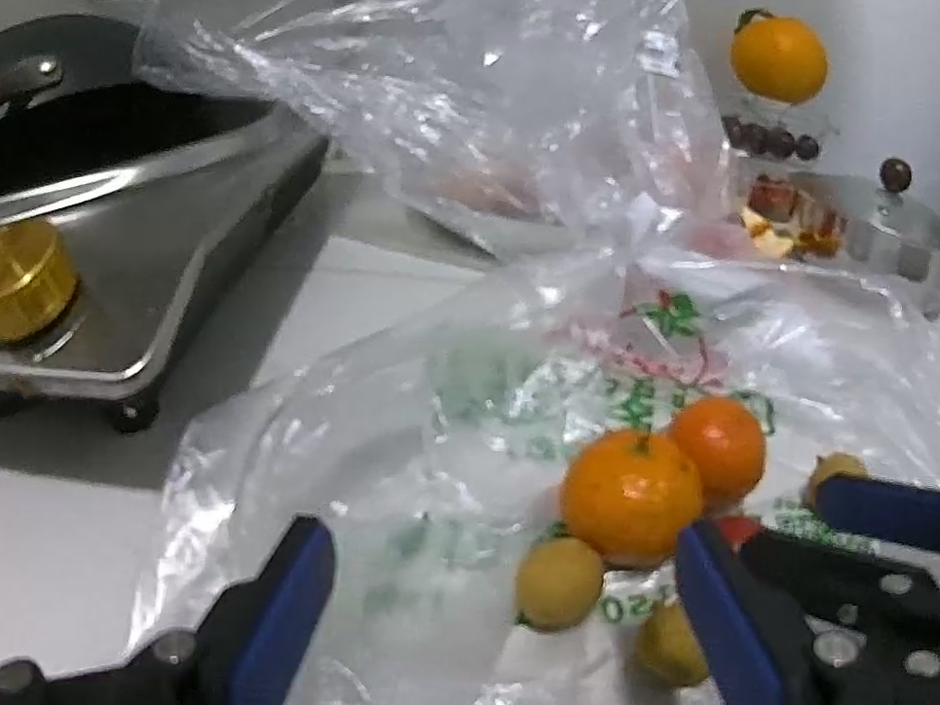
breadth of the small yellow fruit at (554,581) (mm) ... 24
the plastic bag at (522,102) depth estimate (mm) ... 293
